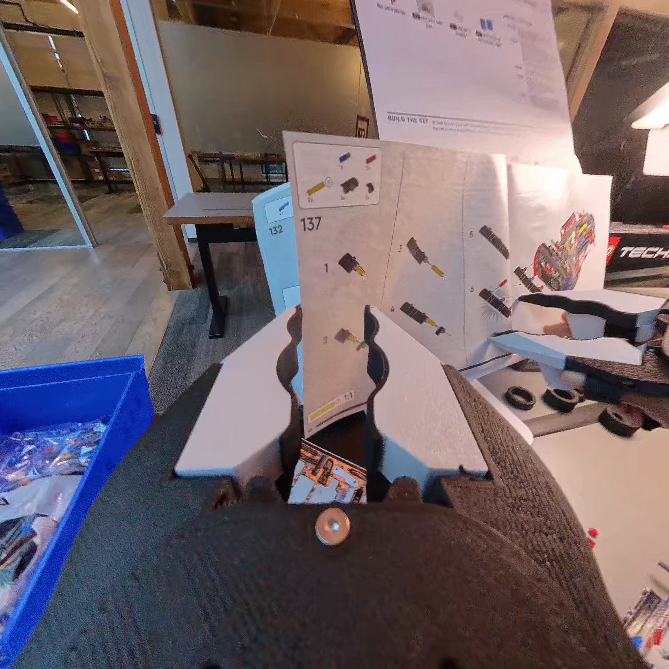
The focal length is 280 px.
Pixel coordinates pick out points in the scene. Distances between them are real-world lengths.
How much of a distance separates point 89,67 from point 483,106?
261.06 inches

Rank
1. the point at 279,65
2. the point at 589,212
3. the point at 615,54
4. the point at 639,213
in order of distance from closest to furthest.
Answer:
the point at 589,212 < the point at 639,213 < the point at 279,65 < the point at 615,54

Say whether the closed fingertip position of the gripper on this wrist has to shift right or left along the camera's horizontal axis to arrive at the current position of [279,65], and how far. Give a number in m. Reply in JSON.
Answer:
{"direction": "left", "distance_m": 0.542}

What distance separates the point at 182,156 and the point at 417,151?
3553 mm

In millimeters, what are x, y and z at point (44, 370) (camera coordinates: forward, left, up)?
(360, 372, -47)

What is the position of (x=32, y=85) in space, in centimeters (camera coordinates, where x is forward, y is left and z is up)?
(333.8, 359.4, 296.5)

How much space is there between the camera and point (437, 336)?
24.9cm

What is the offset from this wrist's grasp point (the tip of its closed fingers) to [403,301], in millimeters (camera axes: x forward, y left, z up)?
(69, -55, 11)

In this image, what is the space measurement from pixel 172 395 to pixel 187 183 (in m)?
2.645

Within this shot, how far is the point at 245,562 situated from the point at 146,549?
2.0 centimetres

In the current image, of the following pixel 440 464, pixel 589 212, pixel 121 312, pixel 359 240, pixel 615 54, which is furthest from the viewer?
pixel 615 54

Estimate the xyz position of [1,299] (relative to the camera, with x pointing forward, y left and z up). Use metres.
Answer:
(2.069, 2.456, 0.261)

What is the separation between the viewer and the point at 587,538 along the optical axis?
31.0 centimetres

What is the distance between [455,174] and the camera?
0.221m

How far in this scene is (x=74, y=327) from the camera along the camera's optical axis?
5.899 ft

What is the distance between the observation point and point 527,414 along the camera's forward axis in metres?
0.456

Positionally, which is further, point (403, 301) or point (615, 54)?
point (615, 54)

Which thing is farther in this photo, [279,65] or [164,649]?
[279,65]

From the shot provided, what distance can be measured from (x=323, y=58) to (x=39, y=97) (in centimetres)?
366.2

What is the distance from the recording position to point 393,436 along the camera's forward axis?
7.1 centimetres

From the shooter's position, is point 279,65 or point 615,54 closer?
point 279,65

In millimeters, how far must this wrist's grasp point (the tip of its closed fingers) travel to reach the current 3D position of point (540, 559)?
122

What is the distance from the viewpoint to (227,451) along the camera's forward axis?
0.218 feet

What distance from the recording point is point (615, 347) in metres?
0.212

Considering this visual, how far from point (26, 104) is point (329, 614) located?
4044mm

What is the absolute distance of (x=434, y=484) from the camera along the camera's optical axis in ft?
0.206

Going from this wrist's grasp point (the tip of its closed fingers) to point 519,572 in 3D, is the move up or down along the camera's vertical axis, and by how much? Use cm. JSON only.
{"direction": "down", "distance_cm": 5.3}
